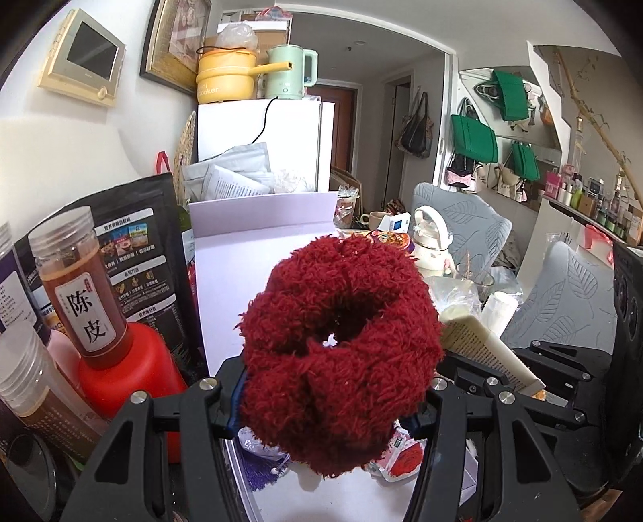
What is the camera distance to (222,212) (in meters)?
0.320

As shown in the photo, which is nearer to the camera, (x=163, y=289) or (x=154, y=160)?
(x=163, y=289)

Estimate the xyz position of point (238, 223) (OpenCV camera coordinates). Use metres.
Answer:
(-0.119, -0.071, 0.341)

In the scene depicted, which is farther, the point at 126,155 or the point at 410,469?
the point at 126,155

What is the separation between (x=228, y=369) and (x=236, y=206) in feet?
0.923

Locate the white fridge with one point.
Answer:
(297,147)

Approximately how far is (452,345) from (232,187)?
1.398ft

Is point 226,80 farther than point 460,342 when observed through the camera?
Yes

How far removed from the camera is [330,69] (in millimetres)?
2370

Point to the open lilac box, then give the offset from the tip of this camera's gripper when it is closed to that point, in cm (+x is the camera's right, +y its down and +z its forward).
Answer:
[261,256], offset (-8.2, -5.6, 20.6)

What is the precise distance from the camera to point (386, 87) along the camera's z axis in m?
2.409

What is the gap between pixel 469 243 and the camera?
62.1 centimetres

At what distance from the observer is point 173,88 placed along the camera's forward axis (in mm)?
555

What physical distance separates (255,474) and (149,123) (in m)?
0.792

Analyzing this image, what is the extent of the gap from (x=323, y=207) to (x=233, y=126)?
629mm

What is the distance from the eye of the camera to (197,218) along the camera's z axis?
309 mm

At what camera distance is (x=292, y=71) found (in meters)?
0.694

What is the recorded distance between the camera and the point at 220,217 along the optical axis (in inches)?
12.75

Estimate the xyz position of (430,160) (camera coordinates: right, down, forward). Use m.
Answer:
(0.916, -0.928, 1.751)
